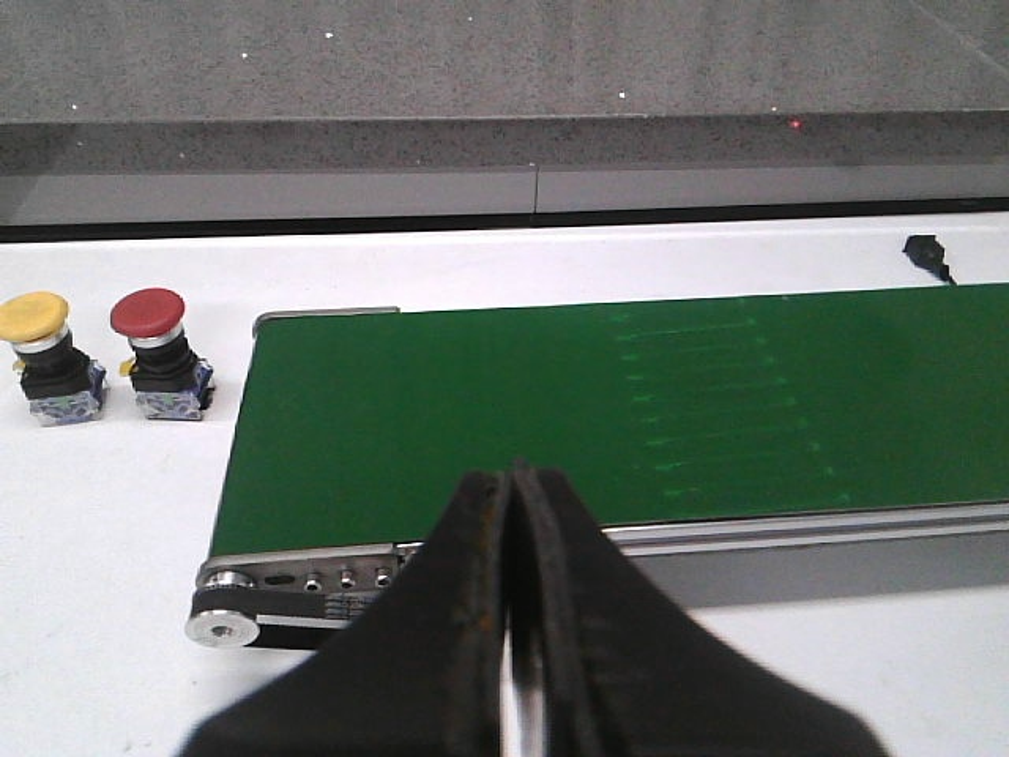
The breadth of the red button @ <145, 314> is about 38 mm.
